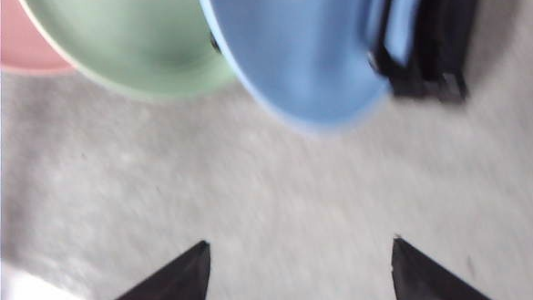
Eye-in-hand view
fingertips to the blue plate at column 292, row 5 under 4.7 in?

no

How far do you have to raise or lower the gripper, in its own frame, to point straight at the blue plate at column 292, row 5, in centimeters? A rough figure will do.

up 7 cm

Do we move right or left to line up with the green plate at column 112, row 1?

left

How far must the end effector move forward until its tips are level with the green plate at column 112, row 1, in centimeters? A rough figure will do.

about 22 cm

